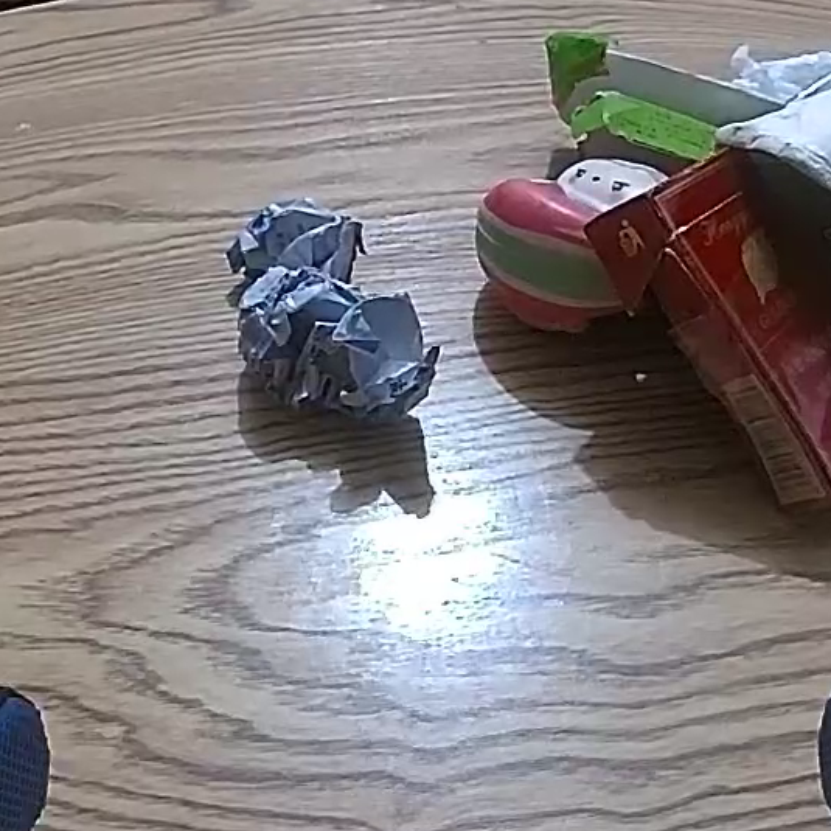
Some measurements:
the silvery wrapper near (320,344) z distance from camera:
22.7 centimeters
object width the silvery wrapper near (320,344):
3.1 centimeters
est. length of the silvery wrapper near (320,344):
5.0 centimeters
